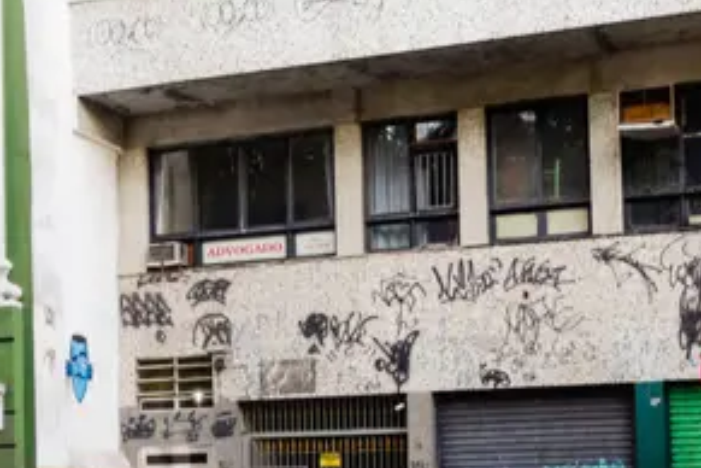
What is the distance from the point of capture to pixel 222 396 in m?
22.5

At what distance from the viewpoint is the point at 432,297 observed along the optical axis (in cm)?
2140

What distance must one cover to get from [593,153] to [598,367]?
8.62 ft

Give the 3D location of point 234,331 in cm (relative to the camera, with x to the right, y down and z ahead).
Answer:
(-154, 130, 2251)

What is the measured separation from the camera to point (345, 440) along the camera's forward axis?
22.0 metres

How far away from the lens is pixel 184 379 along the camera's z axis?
75.2 feet

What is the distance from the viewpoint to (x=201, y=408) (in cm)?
2267

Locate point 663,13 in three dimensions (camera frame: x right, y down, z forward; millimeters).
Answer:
(3582, -2523, 19515)

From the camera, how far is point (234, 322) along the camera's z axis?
74.0 ft

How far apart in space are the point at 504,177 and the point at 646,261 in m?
2.24

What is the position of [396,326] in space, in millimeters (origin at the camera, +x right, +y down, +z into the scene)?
(581, 1183, 21568)

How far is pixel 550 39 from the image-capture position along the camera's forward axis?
20348mm

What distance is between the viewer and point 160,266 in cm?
2328

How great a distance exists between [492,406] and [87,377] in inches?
218

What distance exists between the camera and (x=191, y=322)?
22.9 meters

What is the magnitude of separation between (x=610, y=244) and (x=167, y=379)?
21.2 ft

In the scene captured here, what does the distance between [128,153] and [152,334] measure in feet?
8.58

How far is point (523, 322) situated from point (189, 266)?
4.95 meters
